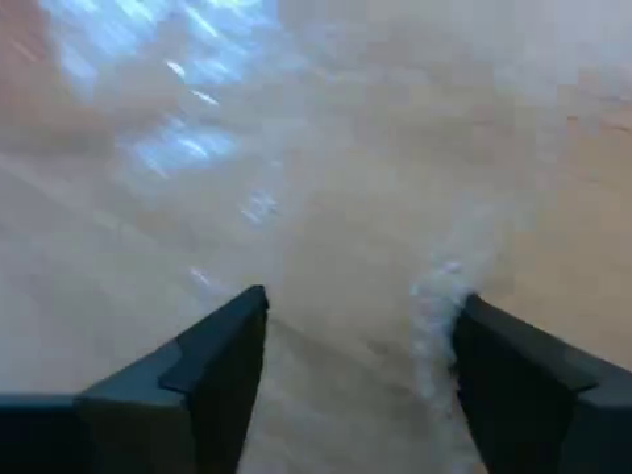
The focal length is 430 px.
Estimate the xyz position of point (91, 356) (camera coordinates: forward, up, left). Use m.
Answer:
(0.131, -0.036, 0.068)

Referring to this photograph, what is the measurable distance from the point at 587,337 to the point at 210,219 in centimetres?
11.0

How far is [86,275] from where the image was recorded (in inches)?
5.63

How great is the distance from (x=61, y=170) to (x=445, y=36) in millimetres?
147

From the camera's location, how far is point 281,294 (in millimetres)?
123

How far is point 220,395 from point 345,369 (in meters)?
0.045

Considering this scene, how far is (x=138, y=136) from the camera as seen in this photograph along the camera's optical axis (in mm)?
162

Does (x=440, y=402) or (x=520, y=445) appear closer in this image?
(x=520, y=445)

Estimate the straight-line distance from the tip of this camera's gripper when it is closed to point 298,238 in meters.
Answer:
0.033

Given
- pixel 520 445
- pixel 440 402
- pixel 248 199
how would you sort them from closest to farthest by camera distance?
pixel 520 445
pixel 440 402
pixel 248 199

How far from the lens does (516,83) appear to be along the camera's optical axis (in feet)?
0.399

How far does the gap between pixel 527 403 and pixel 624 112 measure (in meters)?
0.085

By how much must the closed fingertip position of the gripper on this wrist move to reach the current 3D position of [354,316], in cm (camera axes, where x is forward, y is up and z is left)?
(0.6, -0.2, 0.3)

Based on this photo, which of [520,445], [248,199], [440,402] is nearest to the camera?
[520,445]

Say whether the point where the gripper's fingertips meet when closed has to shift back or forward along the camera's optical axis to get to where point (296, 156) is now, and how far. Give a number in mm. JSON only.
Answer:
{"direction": "forward", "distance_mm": 29}

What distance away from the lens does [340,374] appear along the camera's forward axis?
0.109 metres

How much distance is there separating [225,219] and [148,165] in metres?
0.040

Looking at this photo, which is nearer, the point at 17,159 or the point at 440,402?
the point at 440,402

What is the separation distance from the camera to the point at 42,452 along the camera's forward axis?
3.7 cm

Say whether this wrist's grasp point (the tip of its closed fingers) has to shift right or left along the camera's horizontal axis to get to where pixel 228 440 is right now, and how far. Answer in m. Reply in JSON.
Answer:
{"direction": "left", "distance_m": 0.029}

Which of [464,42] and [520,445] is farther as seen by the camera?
[464,42]

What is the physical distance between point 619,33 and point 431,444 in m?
0.122

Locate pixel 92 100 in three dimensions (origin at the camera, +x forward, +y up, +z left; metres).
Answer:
(0.172, 0.054, 0.089)

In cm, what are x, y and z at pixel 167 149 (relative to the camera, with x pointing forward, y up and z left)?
(15.4, 3.1, 5.3)

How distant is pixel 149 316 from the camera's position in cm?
13.0

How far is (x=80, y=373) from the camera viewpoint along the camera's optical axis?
0.428ft

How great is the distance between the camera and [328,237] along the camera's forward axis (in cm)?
12.6
